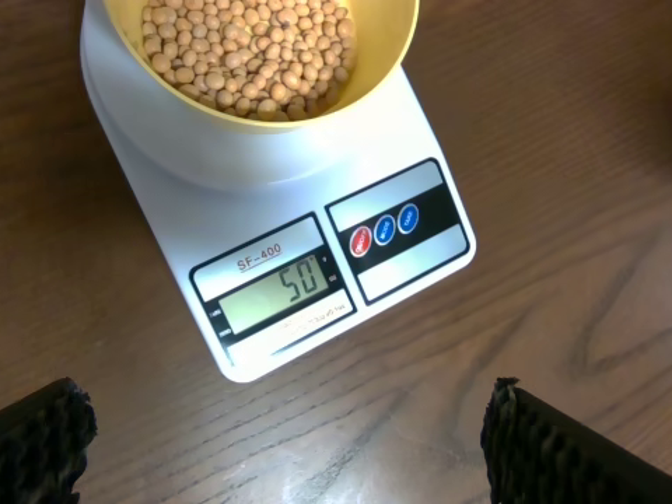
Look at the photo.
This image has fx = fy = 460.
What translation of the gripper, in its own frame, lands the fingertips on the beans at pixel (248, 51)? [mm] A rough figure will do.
Left: 20 millimeters, up: 64 millimeters, forward: 146 millimeters.
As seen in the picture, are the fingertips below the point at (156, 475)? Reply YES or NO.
NO.
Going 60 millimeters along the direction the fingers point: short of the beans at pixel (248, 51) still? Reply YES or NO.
YES.
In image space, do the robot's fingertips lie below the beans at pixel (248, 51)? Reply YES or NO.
YES.
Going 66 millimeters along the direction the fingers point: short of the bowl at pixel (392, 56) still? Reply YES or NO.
YES.
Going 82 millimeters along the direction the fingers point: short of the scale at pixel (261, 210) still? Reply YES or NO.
YES.
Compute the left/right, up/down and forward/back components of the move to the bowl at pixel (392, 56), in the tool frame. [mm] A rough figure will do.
Right: 40 millimeters, up: 63 millimeters, forward: 125 millimeters.
